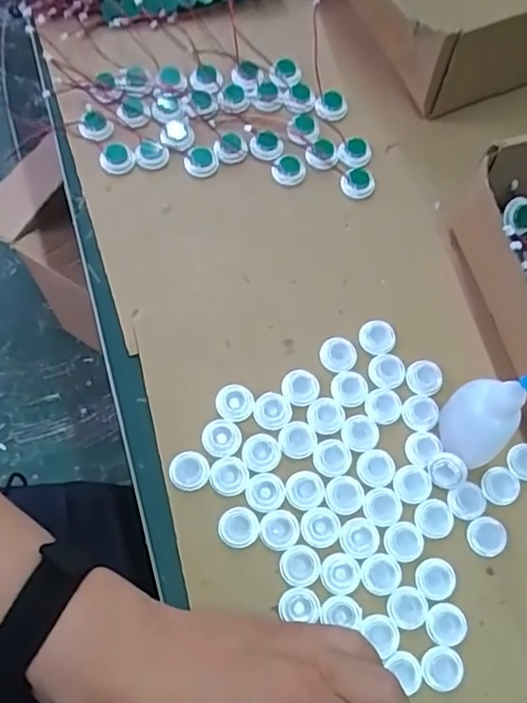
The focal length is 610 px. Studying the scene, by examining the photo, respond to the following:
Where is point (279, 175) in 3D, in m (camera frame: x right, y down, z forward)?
(0.012, -0.117, 0.441)

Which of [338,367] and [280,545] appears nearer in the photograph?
[280,545]

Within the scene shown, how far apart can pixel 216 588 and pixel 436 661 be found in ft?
0.42

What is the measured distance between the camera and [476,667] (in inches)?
12.48

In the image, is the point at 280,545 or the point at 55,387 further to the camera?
the point at 55,387

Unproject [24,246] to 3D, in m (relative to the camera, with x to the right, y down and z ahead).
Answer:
(-0.360, -0.150, 0.963)

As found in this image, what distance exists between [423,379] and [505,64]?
9.23 inches

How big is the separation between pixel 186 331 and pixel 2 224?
716mm

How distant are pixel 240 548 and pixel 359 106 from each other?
0.33 metres

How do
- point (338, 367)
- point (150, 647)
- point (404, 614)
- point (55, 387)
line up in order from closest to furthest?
point (150, 647), point (404, 614), point (338, 367), point (55, 387)

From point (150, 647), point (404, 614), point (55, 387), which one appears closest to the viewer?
point (150, 647)

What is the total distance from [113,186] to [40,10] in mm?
159

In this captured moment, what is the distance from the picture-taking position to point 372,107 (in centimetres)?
47.4

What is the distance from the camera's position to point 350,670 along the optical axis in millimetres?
272

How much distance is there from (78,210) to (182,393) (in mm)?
150

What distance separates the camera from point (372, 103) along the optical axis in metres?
0.48

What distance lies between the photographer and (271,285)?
1.345 feet

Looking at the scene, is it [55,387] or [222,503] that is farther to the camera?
[55,387]

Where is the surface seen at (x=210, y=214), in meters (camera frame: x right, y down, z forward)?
(-0.035, -0.088, 0.430)

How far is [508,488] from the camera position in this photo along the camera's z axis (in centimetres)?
35.6

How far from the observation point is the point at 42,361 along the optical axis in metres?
1.16

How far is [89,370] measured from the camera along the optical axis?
115.9cm

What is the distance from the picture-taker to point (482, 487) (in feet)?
1.17
